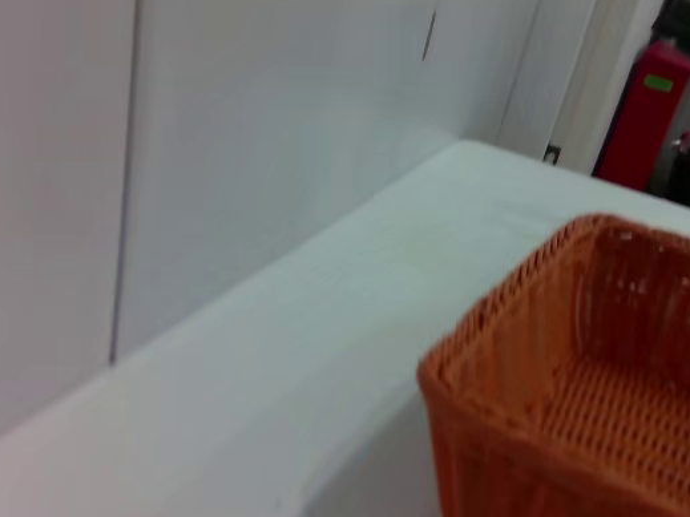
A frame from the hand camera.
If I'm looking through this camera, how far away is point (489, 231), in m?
It's roughly 0.716 m from the lens.
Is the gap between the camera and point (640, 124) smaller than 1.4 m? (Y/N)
N.
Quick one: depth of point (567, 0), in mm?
1187 mm from the camera.
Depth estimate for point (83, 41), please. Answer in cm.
34.6 cm or so.
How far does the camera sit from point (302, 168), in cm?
I'd say 57.8 cm.
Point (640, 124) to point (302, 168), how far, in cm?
I get 263.1 cm.
